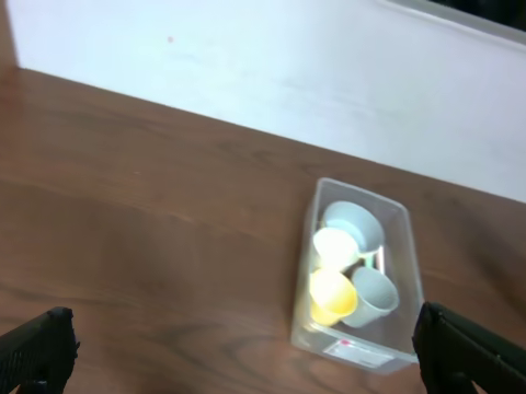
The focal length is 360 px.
Prompt: To grasp the yellow cup at 331,289, what opening width is needed?
1: 6.8 cm
2: 9.7 cm
Response: 1

Prompt: Estimate depth: the yellow cup at 331,289.
1: 34.3 cm
2: 83.7 cm
3: 53.5 cm
Response: 3

